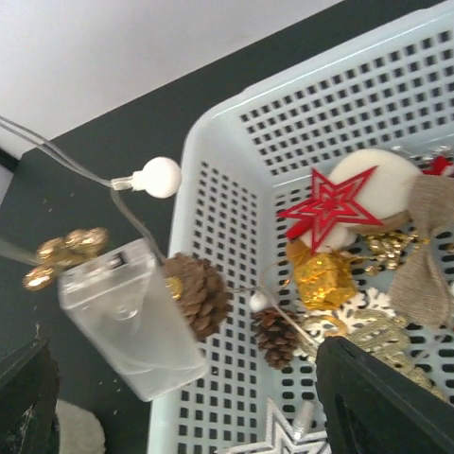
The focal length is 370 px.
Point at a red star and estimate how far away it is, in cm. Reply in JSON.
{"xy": [330, 205], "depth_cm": 31.5}
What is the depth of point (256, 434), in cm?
27.7
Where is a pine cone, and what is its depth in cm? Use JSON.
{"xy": [276, 336], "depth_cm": 28.7}
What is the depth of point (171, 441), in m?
0.230
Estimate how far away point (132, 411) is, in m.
0.375
